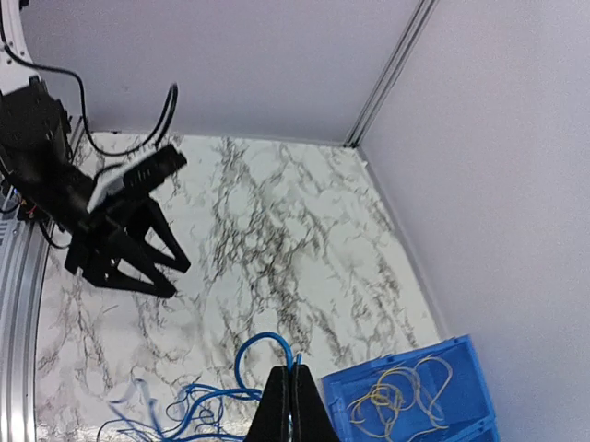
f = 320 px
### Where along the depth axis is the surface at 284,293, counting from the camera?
Close to 0.527 meters.

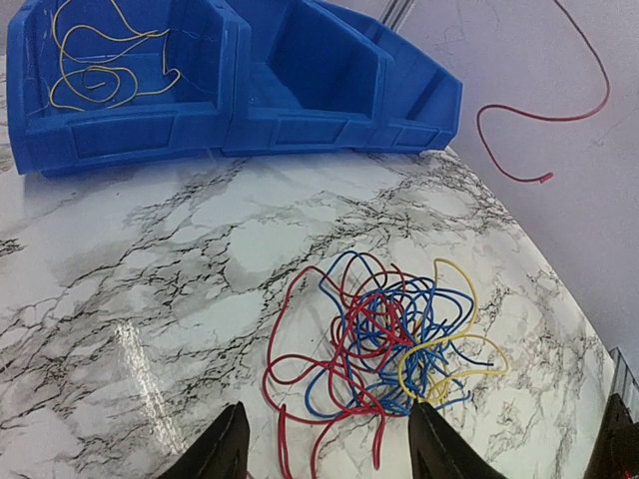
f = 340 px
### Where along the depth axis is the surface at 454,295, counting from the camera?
Close to 0.287 meters.

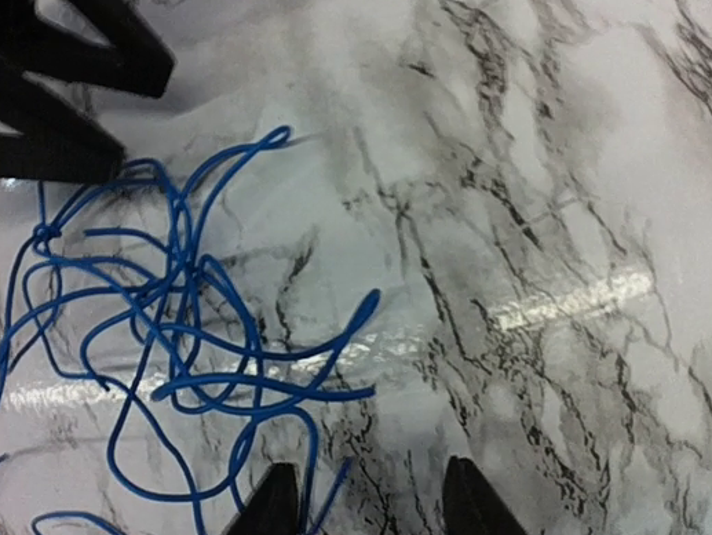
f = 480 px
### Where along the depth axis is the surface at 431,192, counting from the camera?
Close to 0.122 meters.

